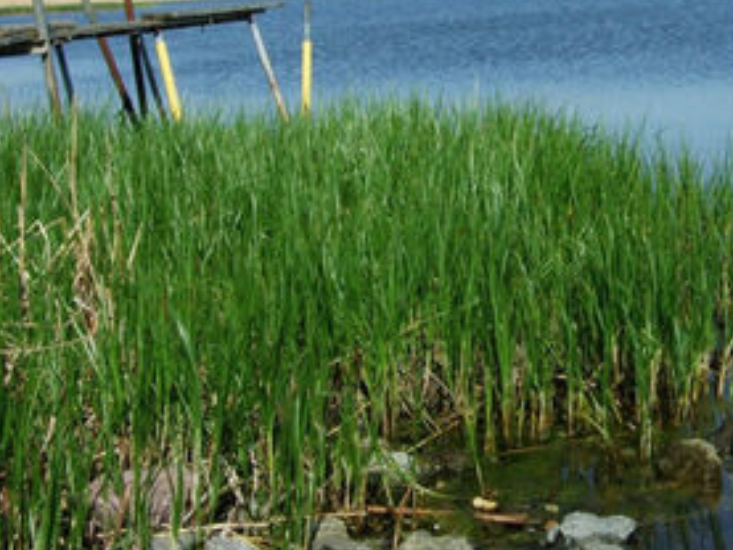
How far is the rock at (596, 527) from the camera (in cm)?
527.0
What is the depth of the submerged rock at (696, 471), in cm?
592.2
